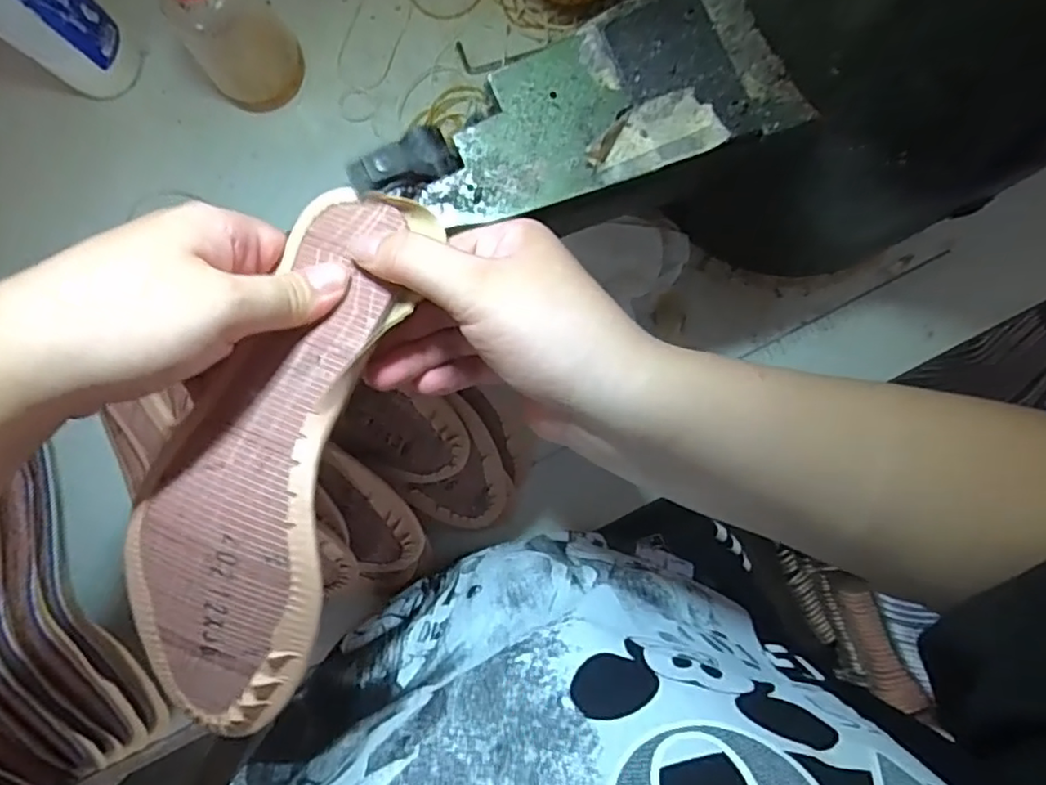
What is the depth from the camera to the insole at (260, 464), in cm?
25.2
